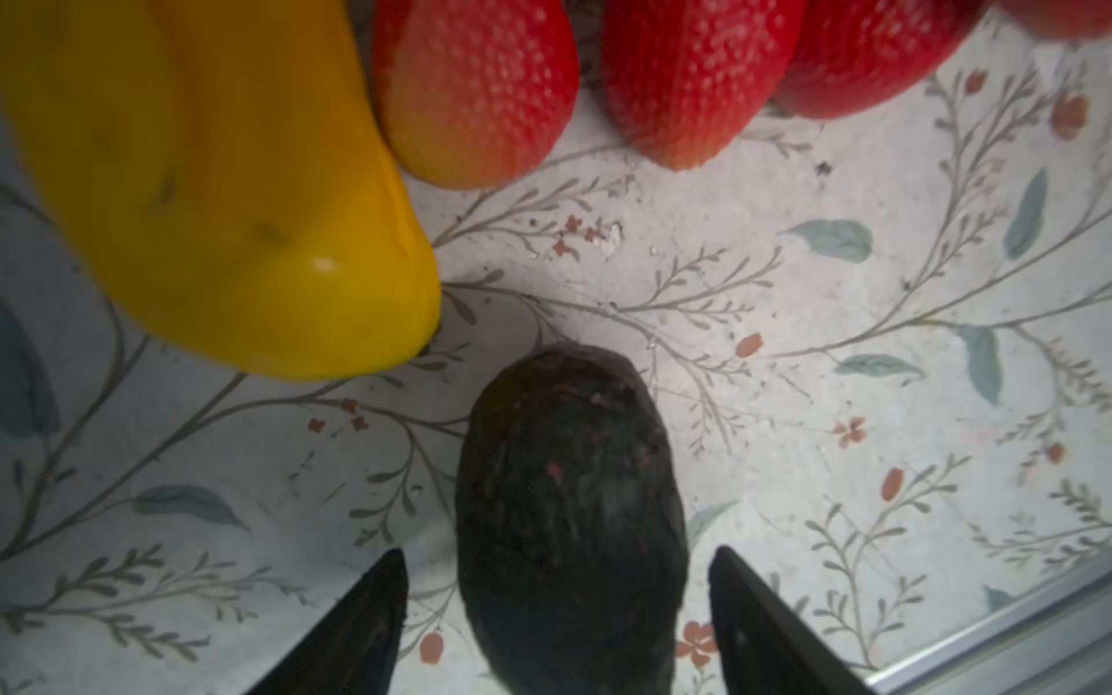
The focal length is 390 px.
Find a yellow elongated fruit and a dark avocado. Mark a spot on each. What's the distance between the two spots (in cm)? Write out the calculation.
Yellow elongated fruit: pixel (210, 163), depth ≈ 4.9 cm
Dark avocado: pixel (569, 510), depth ≈ 6.0 cm
Offset across the image ≈ 6.4 cm
Depth offset = 6.0 − 4.9 = 1.1 cm
Distance = √(offset across the image² + depth offset²) = √(6.4² + 1.1²) = 6.5 cm
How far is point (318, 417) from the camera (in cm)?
10.0
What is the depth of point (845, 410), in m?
0.12
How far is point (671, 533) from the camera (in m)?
0.07
